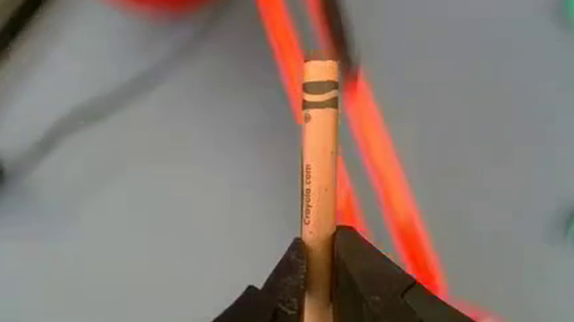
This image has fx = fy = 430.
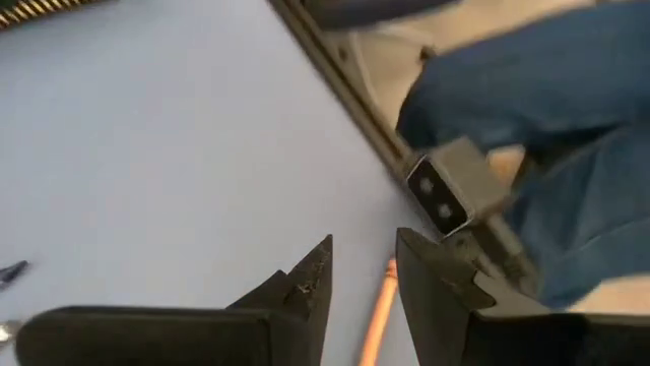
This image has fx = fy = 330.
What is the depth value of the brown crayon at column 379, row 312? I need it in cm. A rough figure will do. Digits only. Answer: 19
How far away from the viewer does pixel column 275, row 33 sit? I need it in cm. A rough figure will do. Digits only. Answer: 28
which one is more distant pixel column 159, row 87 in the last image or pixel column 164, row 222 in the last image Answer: pixel column 159, row 87 in the last image
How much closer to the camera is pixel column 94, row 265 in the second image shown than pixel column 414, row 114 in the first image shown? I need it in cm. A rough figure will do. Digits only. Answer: 5
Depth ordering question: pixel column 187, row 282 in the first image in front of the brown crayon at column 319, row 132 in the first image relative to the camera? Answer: no
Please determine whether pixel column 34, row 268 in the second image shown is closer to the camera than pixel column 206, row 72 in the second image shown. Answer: yes
